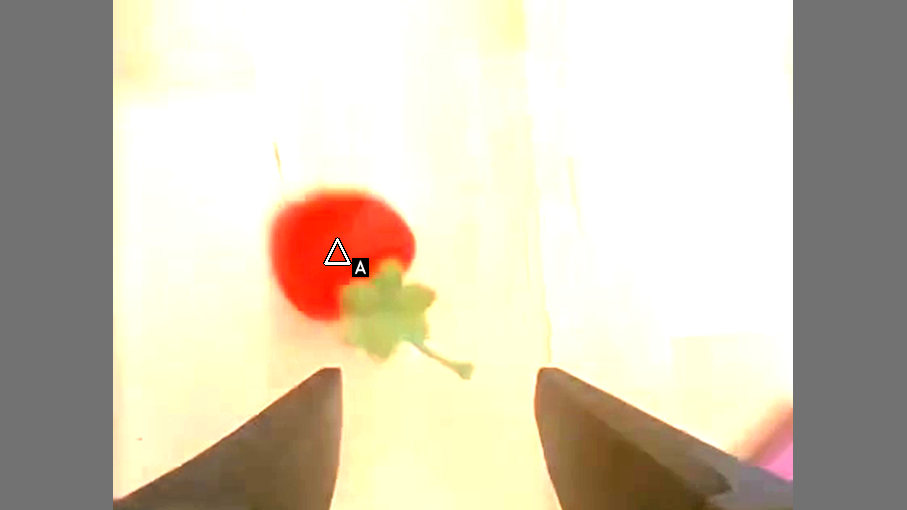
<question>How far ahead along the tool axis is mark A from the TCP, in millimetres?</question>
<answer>38 mm</answer>
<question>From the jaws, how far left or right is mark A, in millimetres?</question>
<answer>26 mm left</answer>
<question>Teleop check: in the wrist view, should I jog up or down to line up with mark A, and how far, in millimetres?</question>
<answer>17 mm up</answer>
